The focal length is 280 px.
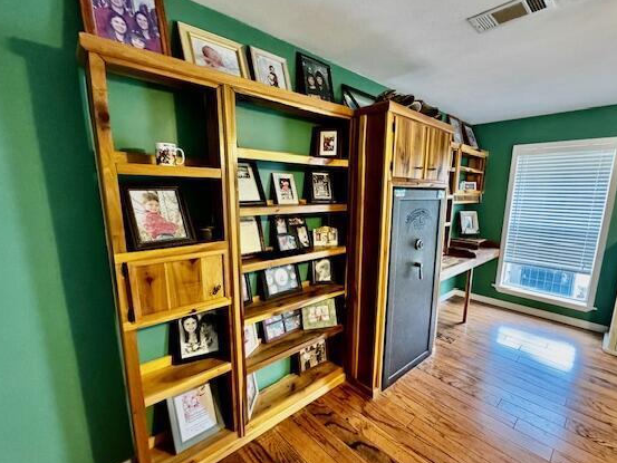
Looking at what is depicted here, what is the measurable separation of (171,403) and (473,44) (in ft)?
8.72

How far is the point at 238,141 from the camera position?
1656 mm

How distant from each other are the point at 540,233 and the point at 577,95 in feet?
5.01

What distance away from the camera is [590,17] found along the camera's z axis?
1375 mm

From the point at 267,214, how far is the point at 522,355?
2673 mm

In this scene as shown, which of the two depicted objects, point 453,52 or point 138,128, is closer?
point 138,128

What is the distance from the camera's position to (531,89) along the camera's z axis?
2.37 meters

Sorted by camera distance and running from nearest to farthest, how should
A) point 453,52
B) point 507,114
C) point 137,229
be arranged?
point 137,229
point 453,52
point 507,114

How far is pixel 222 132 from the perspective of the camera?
52.3 inches

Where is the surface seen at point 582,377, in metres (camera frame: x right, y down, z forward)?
(2.26, 1.21, 2.09)

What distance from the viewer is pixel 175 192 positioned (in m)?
1.33

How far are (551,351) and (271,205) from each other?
2972 millimetres

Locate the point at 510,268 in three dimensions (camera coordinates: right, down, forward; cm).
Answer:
(268, 49, 349)

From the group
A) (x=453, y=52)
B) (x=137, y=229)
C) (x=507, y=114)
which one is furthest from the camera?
(x=507, y=114)

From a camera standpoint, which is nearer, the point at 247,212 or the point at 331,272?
the point at 247,212

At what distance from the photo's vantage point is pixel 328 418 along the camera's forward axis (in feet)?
5.78

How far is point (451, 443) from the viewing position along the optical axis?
61.0 inches

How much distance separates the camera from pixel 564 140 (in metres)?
2.96

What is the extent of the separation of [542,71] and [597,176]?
65.3 inches

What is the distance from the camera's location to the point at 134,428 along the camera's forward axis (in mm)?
1241

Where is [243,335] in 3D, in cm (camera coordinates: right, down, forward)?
(-35, 57, 150)

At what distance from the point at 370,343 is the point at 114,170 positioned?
1.76 metres
